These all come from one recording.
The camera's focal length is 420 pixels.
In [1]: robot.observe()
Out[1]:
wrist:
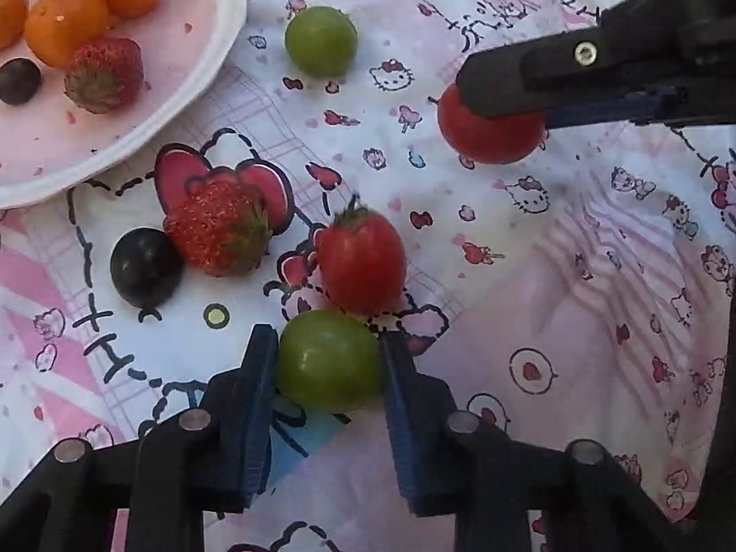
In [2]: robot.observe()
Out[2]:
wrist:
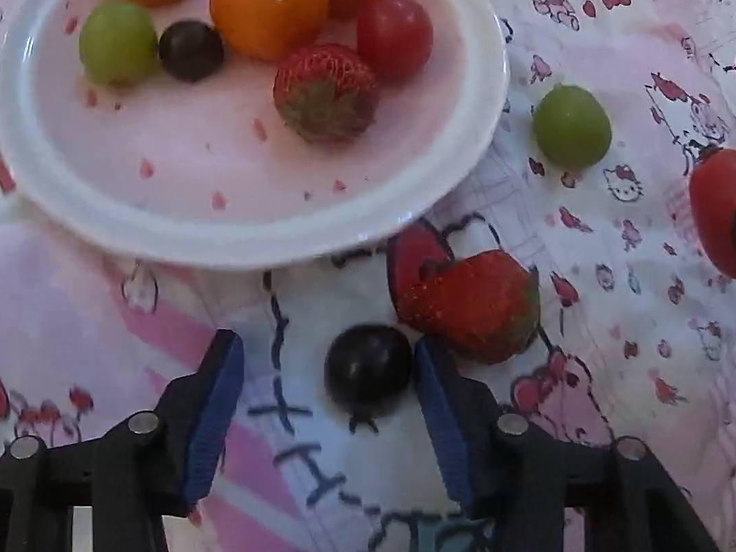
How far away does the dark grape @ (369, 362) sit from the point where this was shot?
~10.9 cm.
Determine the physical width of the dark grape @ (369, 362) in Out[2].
~2.7 cm.
